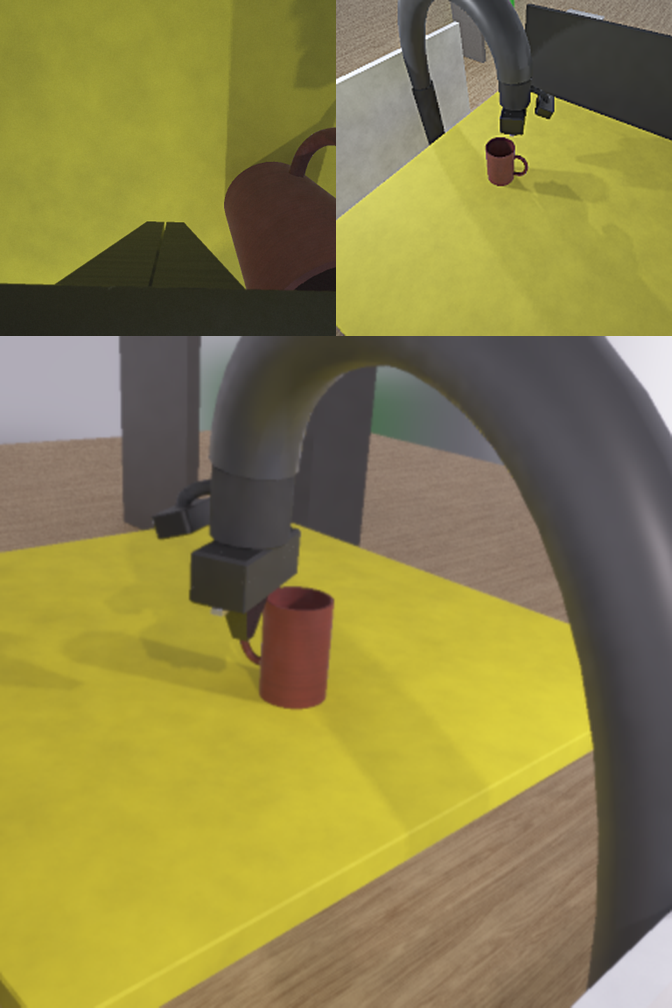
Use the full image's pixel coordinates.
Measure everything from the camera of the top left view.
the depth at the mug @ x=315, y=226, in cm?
9.6 centimetres.
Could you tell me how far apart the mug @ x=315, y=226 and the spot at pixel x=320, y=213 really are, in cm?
1.0 centimetres.
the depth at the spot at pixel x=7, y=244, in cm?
22.4 centimetres.
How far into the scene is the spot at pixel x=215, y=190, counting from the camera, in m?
0.190 metres.
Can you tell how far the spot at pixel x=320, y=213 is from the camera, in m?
0.103 metres.
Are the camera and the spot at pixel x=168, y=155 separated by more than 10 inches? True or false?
False.
